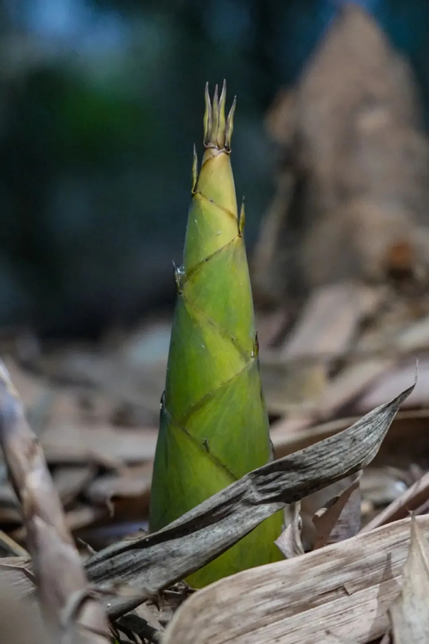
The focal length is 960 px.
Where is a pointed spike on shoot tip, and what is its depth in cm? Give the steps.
Pixel: (221, 118)
Endpoints: (221, 149), (223, 78)
Apparent size = sqrt((223 - 221)^2 + (149 - 78)^2) = 71 px
True size ≈ 2.8 cm
Depth = focal length * true size / apparent size = 960 * 2.8 / 71 = 37.9 cm
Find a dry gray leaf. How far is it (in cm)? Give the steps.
Pixel: (237, 511)
Endpoints: (103, 586), (412, 387)
Apparent size = sqrt((412 - 103)^2 + (586 - 387)^2) = 368 px
True size ≈ 13.3 cm
Depth = focal length * true size / apparent size = 960 * 13.3 / 368 = 34.7 cm
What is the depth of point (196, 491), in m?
0.382
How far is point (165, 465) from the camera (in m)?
0.390
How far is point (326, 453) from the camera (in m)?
0.349
